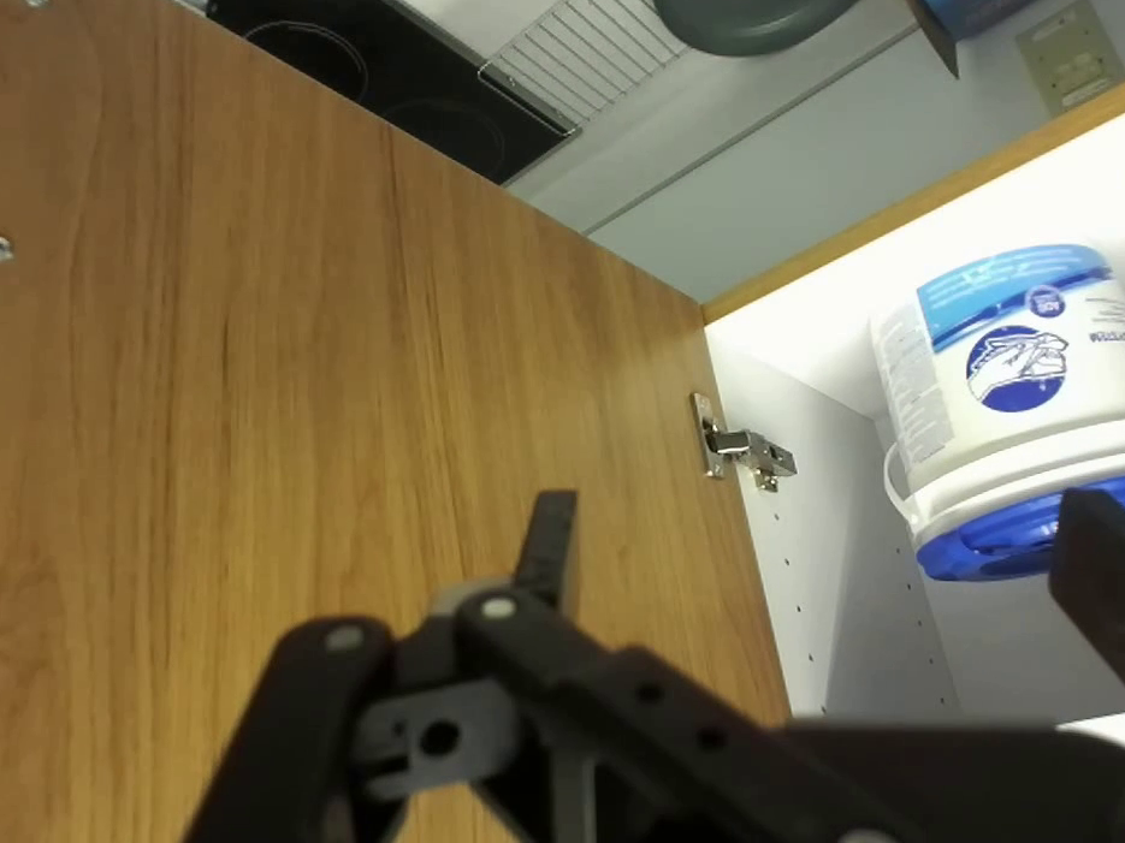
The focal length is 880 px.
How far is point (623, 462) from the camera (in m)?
0.47
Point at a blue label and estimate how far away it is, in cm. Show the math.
Pixel: (975, 294)
Endpoints: (924, 315), (1104, 262)
Span in the image = √((1104 − 924)² + (315 − 262)²) = 188 px
Physical span ≈ 12.4 cm
Distance = focal length × physical span ÷ span in the image = 880 × 12.4 ÷ 188 = 58.0 cm
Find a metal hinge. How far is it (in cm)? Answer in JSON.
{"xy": [745, 447], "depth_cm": 56.8}
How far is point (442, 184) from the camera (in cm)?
42.6
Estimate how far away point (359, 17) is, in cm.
91.0
